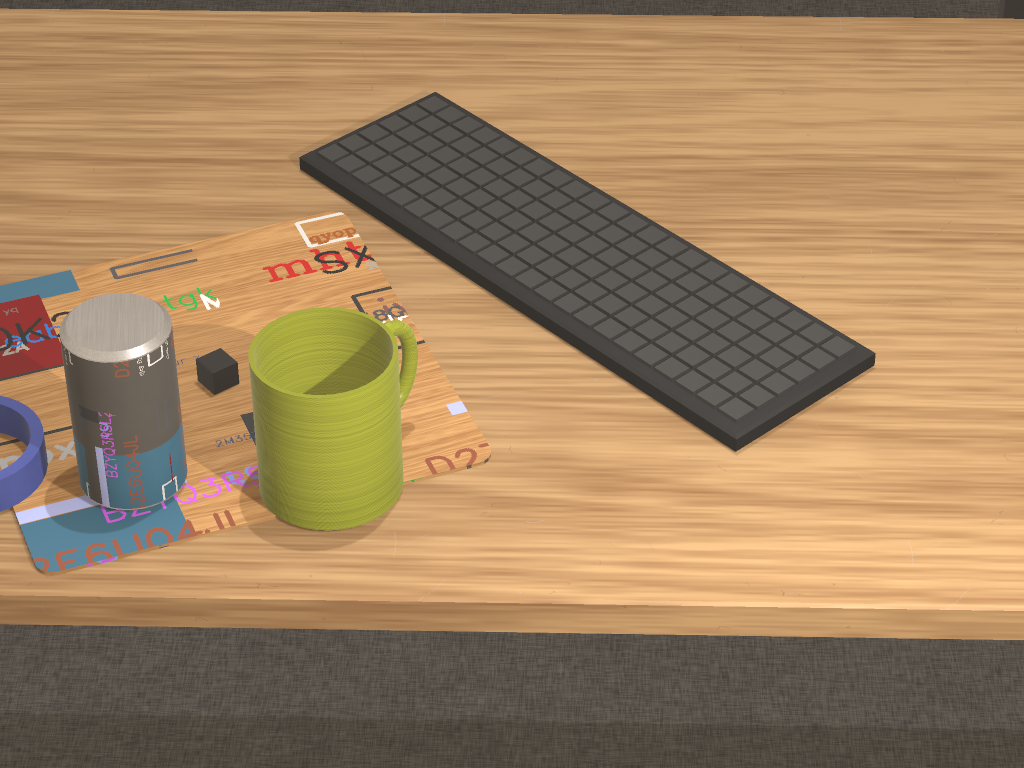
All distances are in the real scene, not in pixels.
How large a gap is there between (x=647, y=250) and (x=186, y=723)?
1.169 m

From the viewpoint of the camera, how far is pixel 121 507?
1.616m

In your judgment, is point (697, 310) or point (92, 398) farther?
point (697, 310)

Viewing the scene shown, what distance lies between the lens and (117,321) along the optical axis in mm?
1570

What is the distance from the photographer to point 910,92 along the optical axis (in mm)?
1999

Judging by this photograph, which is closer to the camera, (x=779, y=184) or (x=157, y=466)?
(x=157, y=466)

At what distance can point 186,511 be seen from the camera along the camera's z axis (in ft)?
5.320

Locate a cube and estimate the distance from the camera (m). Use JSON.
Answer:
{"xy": [217, 371], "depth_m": 1.701}

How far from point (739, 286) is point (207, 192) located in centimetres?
39.5

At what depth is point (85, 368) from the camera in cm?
155.4

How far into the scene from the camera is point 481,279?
1.799 meters

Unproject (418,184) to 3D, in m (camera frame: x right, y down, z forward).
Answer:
(-0.066, -0.140, 1.874)

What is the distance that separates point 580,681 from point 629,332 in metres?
1.162

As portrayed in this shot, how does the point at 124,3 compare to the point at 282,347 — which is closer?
the point at 282,347

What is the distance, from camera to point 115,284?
5.927 ft

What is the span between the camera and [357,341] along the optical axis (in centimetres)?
162.1

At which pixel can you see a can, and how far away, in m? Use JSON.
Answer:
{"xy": [124, 400], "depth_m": 1.565}

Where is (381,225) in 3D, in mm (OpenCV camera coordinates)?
(-91, -111, 1865)

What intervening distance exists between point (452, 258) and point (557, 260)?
0.239 feet
